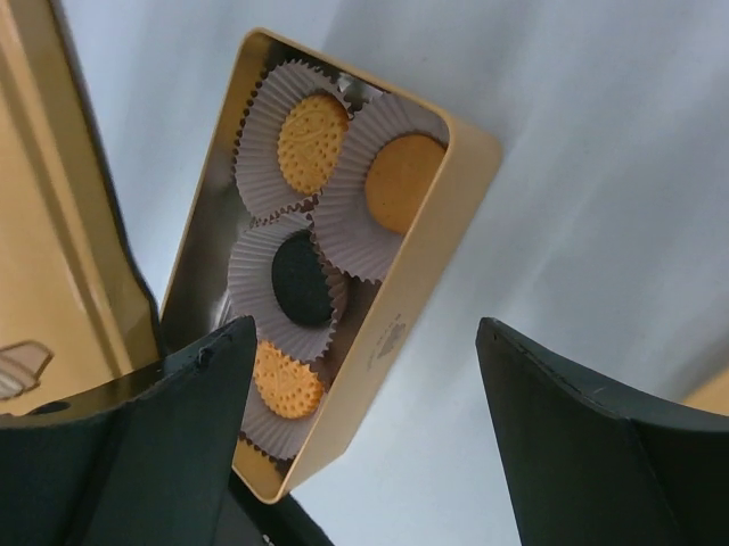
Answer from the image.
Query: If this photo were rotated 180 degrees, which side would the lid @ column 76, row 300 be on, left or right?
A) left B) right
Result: B
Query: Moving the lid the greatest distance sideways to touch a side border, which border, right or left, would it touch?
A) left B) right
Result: B
